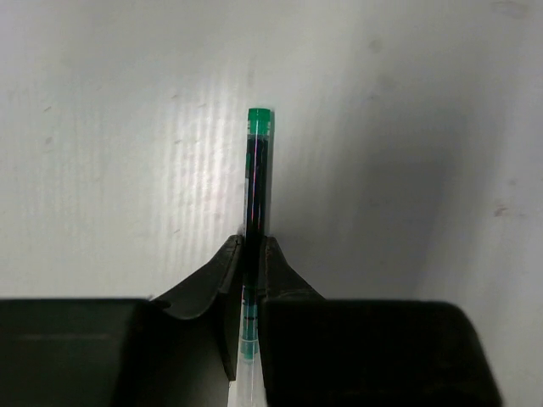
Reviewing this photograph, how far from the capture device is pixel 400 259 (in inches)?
5.85

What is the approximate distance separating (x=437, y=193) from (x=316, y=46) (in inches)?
3.15

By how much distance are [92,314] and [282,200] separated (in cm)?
11.7

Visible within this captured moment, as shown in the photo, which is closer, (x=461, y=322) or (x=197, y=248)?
(x=461, y=322)

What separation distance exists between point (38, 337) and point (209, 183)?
0.118 metres

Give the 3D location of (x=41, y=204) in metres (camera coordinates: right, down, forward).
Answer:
(-0.105, -0.001, 0.155)

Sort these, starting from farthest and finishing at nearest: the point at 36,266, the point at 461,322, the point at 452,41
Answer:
the point at 36,266, the point at 452,41, the point at 461,322

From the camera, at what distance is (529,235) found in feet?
0.469

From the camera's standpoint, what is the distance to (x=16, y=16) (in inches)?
5.51

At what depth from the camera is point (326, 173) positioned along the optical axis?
0.144m

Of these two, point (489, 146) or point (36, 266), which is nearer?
point (489, 146)

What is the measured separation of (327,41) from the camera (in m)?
0.134

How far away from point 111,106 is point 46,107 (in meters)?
0.030

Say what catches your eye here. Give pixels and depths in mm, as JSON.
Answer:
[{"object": "dark green pen", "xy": [257, 170], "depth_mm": 143}]

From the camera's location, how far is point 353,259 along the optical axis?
5.91 inches

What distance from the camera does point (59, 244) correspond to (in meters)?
0.158

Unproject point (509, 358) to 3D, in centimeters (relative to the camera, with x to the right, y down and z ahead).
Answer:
(11.4, 7.1, 15.4)

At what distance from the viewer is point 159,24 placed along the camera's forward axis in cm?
13.7
